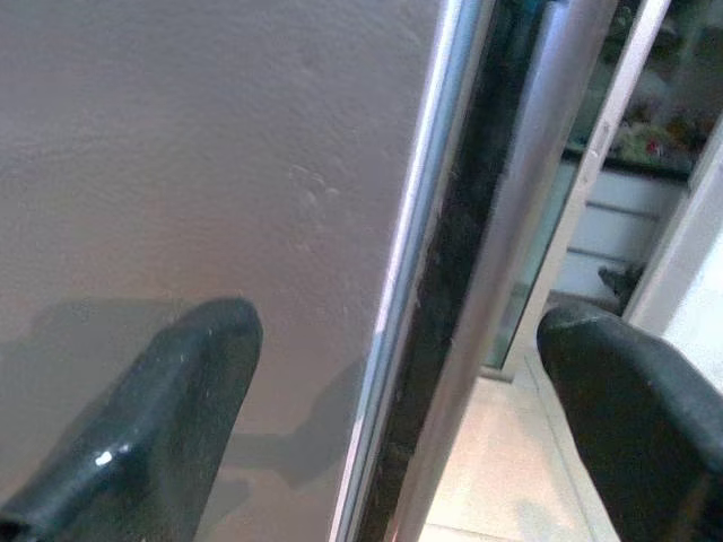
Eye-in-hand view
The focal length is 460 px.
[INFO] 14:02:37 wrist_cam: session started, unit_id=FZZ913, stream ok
[request] The surface at (359, 201) — depth (metres)? Digits only.
[reply] 0.113
[request] Is the vertical steel handle at (505, 226) set back farther from the camera than the surface at (348, 454)? Return a boolean.
[reply] false
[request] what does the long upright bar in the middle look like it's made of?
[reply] Shiny metal, probably steel
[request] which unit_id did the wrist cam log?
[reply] The logged unit_id is FZZ913.
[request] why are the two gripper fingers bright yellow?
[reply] They aren't yellow, both gripper fingers are black or very dark.
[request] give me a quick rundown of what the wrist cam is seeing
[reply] The camera is close up on a grey, metallic-looking panel with a long metal bar along its edge, and the two gripper fingers are at the lower left and right. Past the bar on the right there's a pale floor, a light-framed glass door or panel, and some blurry clutter above a white slatted surface.
